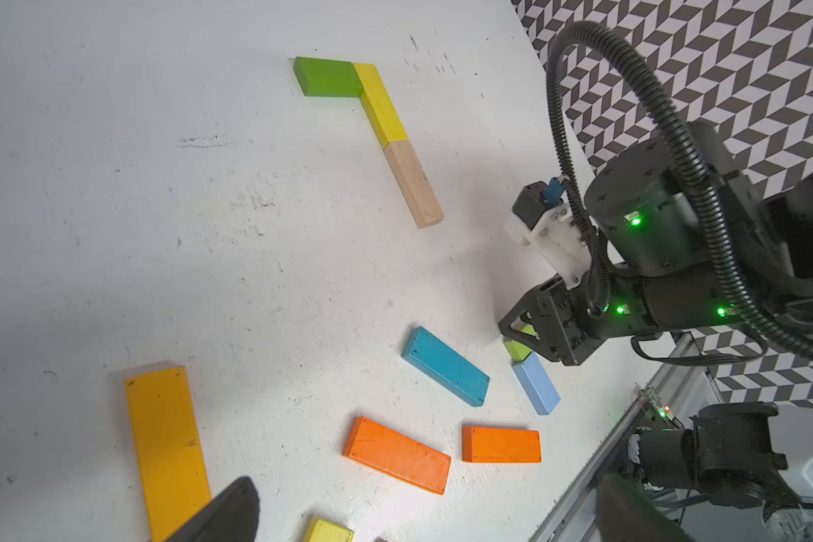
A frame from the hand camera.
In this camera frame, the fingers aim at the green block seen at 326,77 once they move up.
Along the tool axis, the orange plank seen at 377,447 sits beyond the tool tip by 12.2 cm.
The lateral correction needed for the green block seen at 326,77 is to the left.
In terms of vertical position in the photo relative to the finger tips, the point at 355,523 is further down.
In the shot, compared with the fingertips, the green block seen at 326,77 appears higher.
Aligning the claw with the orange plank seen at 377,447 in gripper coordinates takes 2.5 cm left and 13.2 cm down.
